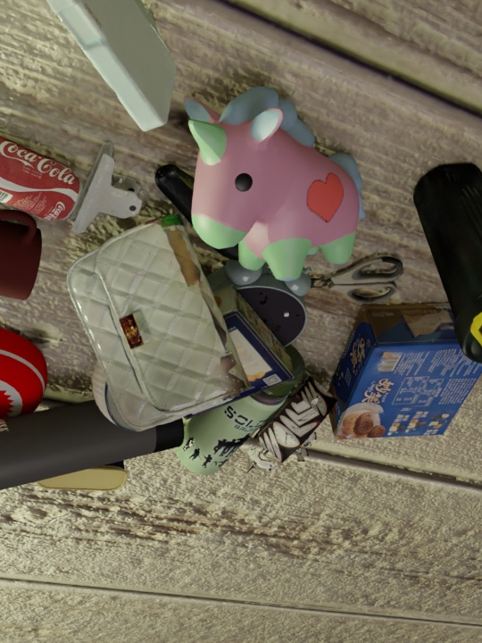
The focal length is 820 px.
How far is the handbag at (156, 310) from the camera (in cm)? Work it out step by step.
Edge pixels: (113, 237), (180, 418)
Real span across the view: about 19.3 cm
Span in the image = sqrt((180 - 113)^2 + (418 - 237)^2) = 193 px
Depth = focal length * real span / span in the image = 820 * 19.3 / 193 = 82.0 cm
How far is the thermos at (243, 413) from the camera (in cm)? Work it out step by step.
Edge pixels: (183, 465), (299, 352)
Real span across the view: about 20.9 cm
Span in the image = sqrt((299 - 183)^2 + (465 - 352)^2) = 162 px
Depth = focal length * real span / span in the image = 820 * 20.9 / 162 = 105.8 cm
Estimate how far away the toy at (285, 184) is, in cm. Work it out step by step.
Edge pixels: (274, 90), (274, 276)
Real span across the view: about 16.9 cm
Span in the image = 276 - 90 = 186 px
Depth = focal length * real span / span in the image = 820 * 16.9 / 186 = 74.5 cm
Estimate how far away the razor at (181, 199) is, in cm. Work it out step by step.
Edge pixels: (158, 166), (238, 257)
Real span across the view: about 11.8 cm
Span in the image = sqrt((238 - 158)^2 + (257 - 166)^2) = 121 px
Depth = focal length * real span / span in the image = 820 * 11.8 / 121 = 80.0 cm
